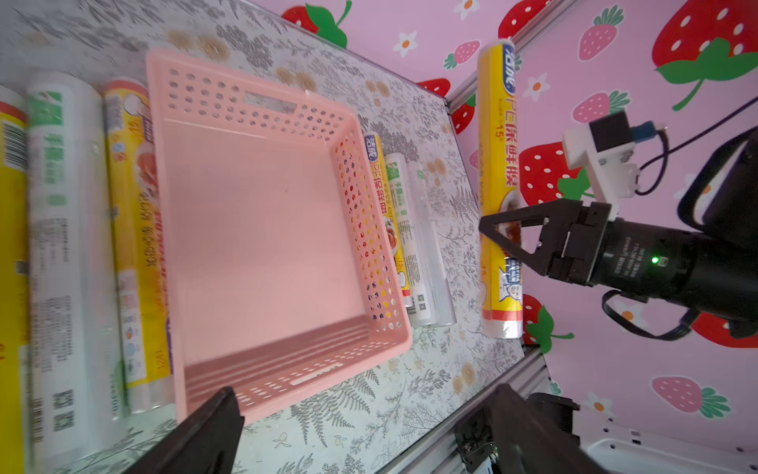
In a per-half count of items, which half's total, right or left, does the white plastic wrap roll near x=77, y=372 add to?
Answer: left
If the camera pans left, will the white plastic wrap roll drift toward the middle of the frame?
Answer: yes
